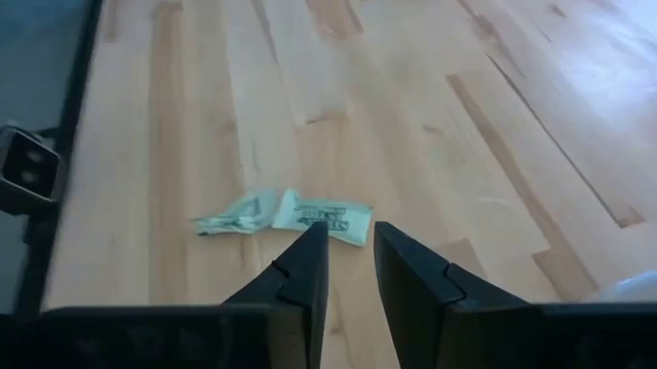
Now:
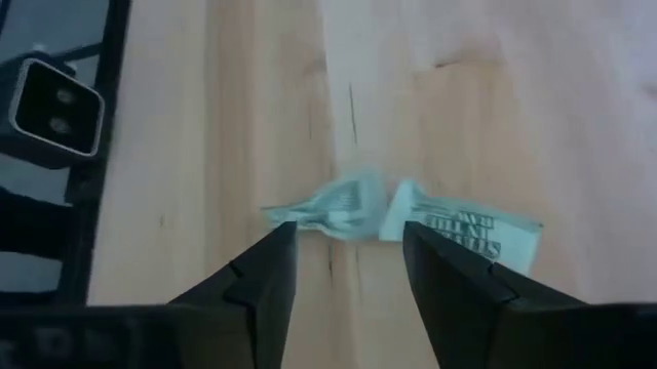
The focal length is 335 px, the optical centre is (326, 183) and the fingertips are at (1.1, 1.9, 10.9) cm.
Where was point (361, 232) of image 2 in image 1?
[261, 227]
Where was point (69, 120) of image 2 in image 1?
[36, 174]
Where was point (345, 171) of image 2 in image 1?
[251, 191]
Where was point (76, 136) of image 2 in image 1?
[40, 186]
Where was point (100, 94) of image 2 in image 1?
[59, 154]
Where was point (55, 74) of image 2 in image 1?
[29, 141]
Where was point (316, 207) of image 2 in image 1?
[231, 215]
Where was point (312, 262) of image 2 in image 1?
[230, 252]
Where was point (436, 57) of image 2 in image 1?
[308, 117]
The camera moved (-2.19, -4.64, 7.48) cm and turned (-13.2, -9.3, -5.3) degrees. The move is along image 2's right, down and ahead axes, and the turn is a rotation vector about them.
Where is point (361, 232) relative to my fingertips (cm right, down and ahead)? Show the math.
Match in image 1: (261, 227)
Lens distortion: small
Without the rotation = (261, 227) rotated by (13.2, 9.3, 5.3) degrees = (316, 146)
Parallax in y = 146 - 232 = -86 px
Pixels from centre = 146 - 183 = -37 px
Depth = (focal length * move down - pixels from centre * move ahead) / parallax = (335 * (-4.64) - (-37) * 7.48) / (-86) = (-1554.4 - (-276.76)) / (-86) = -1277.64 / (-86) = 14.9 cm
Right of the camera = (x - centre x) * depth / focal length = (361 - 326) * 14.9 / 335 = 1.6 cm
Down from the camera = (y - centre y) * depth / focal length = (232 - 183) * 14.9 / 335 = 2.2 cm
Offset = (right, down, depth) - fingertips = (1.6, 2.2, 14.9) - (1.1, 1.9, 10.9) = (0.5, 0.3, 4.0) cm
If I closed now, would that point be between the fingertips? no
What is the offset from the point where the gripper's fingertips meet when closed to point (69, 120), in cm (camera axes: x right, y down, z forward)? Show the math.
Match in image 1: (36, 174)
Lens distortion: small
Without the rotation = (36, 174) rotated by (13.2, 9.3, 5.3) degrees = (116, 78)
Parallax in x = 116 - 69 = 47 px
Pixels from centre = 116 - 326 = -210 px
Depth = (focal length * move right - pixels from centre * move ahead) / parallax = (335 * (-2.19) - (-210) * 7.48) / 47 = (-733.65 - (-1570.8)) / 47 = 837.15 / 47 = 17.8 cm
Right of the camera ≈ -13.8 cm
Down from the camera ≈ -3.4 cm
Offset = (right, down, depth) - fingertips = (-13.8, -3.4, 17.8) - (1.1, 1.9, 10.9) = (-14.9, -5.3, 6.9) cm
If I closed now, would that point be between the fingertips? no
